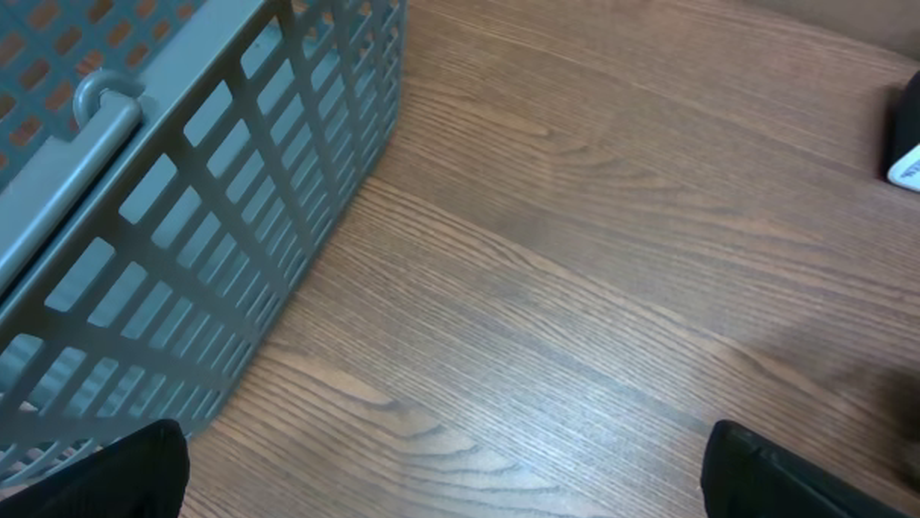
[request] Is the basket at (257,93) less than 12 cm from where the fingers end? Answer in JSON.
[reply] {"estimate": false}
